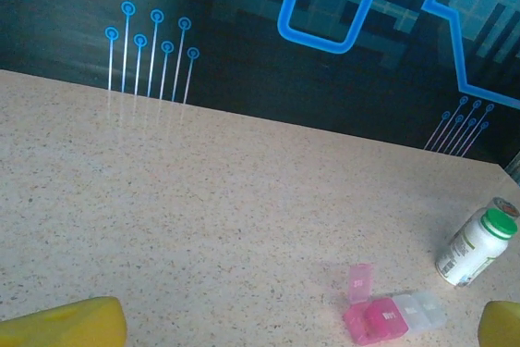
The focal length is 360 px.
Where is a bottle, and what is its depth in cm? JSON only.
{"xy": [481, 241], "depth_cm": 43.0}
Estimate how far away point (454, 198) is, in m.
0.657
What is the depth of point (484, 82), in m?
0.697
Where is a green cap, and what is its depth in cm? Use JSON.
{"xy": [495, 219], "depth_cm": 42.4}
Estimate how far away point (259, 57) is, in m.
0.565
